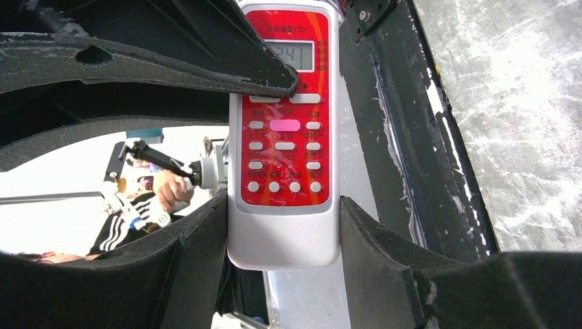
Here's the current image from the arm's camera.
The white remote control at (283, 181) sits 1.5 centimeters from the gripper's fingertips.
